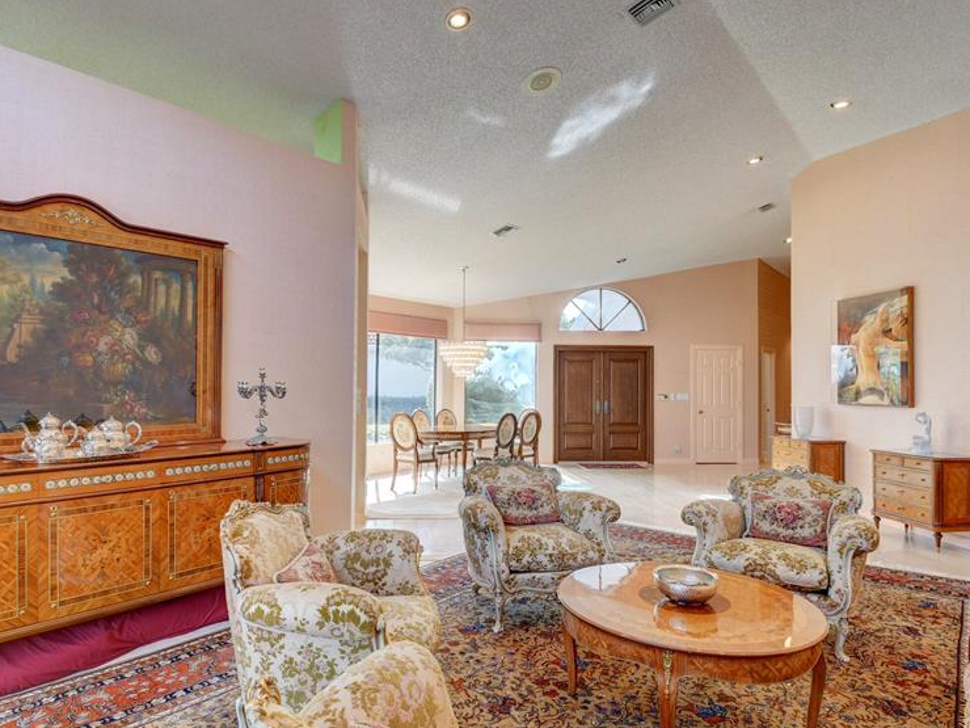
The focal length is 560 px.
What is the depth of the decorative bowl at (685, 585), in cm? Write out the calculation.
Edges: (653, 578), (717, 588)
Real size ≈ 27.2 cm
Apparent size = √((717 - 653)² + (588 - 578)²) = 65 px
Depth = focal length · real size / apparent size = 560 · 27.2 / 65 = 234.3 cm
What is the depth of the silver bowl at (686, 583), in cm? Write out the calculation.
Edges: (653, 578), (717, 588)
Real size ≈ 27.3 cm
Apparent size = √((717 - 653)² + (588 - 578)²) = 65 px
Depth = focal length · real size / apparent size = 560 · 27.3 / 65 = 235.2 cm
